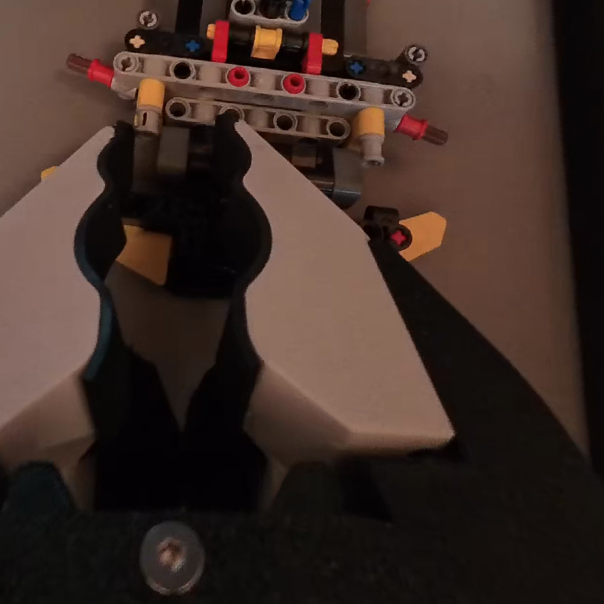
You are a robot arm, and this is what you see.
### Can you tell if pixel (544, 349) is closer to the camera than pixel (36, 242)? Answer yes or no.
No

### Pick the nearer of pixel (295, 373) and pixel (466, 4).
Pixel (295, 373), by the look of it.

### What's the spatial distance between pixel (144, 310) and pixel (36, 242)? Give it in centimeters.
I get 7.0 cm.

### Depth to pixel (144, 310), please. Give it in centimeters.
I'd estimate 15.4 cm.

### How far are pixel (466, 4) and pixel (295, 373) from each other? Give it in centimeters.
Just about 17.8 cm.

